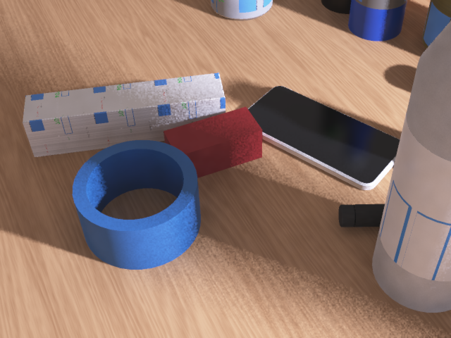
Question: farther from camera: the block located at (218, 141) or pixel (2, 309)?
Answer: The block located at (218, 141).

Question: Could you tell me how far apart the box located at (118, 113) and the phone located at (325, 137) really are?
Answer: Approximately 19.0 centimeters.

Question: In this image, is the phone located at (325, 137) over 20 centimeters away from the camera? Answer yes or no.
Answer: Yes.

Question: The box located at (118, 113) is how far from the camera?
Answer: Approximately 56.0 centimeters.

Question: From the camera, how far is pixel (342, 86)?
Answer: Approximately 64.3 centimeters.

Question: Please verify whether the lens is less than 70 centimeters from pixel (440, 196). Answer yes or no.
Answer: Yes.

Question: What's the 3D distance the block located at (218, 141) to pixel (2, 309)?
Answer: Approximately 21.9 centimeters.

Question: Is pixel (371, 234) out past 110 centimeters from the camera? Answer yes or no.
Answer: No.

